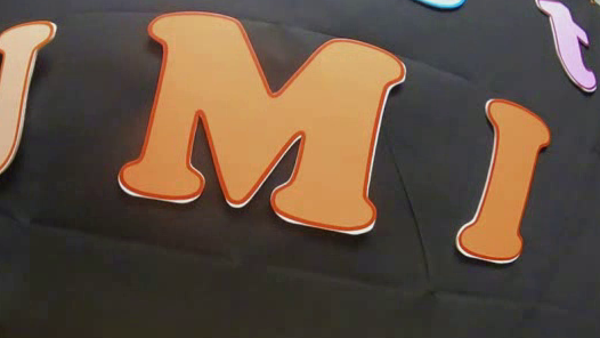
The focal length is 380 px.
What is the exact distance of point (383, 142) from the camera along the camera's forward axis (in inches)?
19.62

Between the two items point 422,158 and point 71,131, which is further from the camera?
point 422,158

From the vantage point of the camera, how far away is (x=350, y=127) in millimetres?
487

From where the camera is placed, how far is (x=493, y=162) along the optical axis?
53.5 cm

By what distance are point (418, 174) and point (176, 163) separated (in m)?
0.330

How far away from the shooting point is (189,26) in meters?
0.465

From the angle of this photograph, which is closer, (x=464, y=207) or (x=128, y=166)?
(x=128, y=166)

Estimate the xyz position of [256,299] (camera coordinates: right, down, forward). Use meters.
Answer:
(-0.058, 0.206, 0.481)

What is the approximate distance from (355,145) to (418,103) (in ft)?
0.421

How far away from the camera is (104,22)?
1.488 feet

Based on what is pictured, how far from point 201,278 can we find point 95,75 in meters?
0.360

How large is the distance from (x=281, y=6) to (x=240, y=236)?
15.00 inches

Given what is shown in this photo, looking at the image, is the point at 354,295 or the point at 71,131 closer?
the point at 71,131

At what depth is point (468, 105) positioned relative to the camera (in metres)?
0.529

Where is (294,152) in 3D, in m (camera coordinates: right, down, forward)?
(-0.006, -0.025, 0.476)

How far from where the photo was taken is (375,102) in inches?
19.48

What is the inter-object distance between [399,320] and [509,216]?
0.269 meters

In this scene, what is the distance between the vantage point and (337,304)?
0.497 metres

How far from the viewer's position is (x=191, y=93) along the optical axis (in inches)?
18.02

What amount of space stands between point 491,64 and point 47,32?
0.696 meters

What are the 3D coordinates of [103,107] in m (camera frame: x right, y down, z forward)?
(-0.256, -0.108, 0.444)
